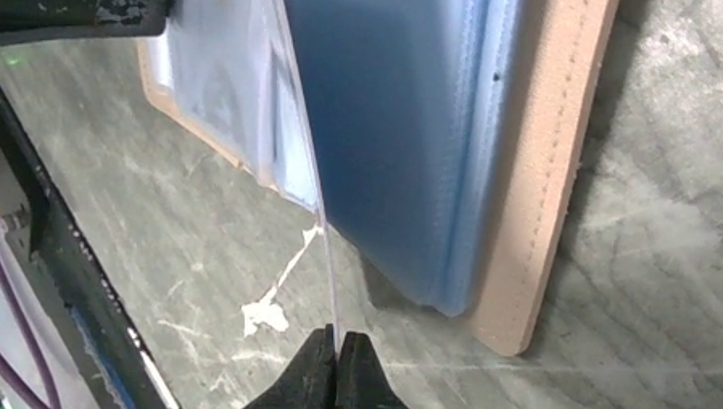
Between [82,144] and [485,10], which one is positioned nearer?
[485,10]

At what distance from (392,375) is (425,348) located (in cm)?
2.0

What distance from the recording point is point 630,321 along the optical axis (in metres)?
0.124

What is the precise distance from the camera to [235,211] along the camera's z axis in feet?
0.732

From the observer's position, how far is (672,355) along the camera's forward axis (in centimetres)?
11.9

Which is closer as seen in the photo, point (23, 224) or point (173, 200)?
point (173, 200)

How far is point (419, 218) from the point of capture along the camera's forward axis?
0.471 ft

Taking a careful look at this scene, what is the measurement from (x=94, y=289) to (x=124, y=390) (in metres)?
0.061

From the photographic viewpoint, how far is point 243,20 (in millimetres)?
173

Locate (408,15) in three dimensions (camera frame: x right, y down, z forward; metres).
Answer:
(0.008, -0.034, 0.130)

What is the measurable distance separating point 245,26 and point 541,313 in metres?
0.097

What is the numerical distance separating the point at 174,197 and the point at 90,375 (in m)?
0.215

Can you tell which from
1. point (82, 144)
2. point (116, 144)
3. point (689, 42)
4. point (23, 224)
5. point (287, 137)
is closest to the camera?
point (689, 42)

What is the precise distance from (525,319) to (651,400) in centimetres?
2.7

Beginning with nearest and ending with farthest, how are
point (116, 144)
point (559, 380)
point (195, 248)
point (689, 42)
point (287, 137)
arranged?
point (689, 42), point (559, 380), point (287, 137), point (195, 248), point (116, 144)

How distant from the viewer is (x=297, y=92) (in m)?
0.160

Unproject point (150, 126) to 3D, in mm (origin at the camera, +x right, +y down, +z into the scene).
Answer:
(-75, -27, 251)

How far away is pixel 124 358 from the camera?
36.7cm

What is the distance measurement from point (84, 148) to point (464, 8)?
0.789ft

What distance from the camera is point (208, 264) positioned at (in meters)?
0.251

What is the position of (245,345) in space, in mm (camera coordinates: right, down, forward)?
(-42, 51, 249)

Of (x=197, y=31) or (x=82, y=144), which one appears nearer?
(x=197, y=31)

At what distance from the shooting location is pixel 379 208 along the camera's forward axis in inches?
6.10
